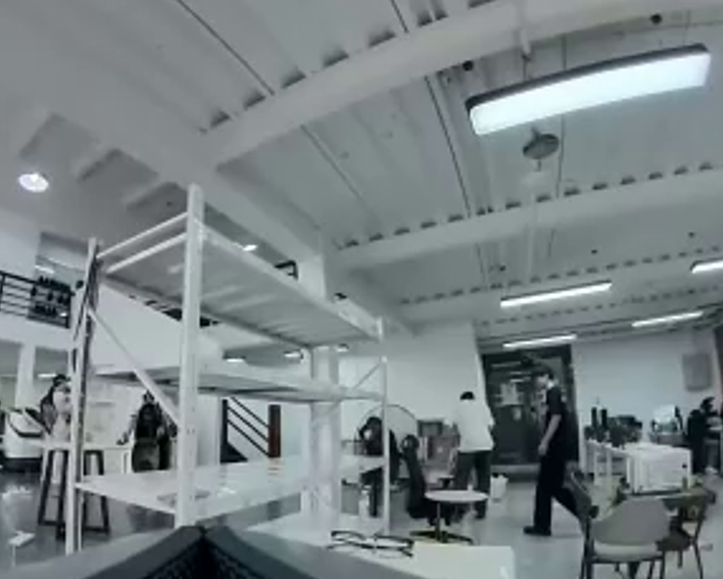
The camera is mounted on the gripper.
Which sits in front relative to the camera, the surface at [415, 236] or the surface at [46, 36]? surface at [46, 36]
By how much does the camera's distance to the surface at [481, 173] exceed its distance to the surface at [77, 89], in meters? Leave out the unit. 1.55
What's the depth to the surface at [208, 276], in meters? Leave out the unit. 1.40
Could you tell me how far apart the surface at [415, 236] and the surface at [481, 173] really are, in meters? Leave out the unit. 0.87
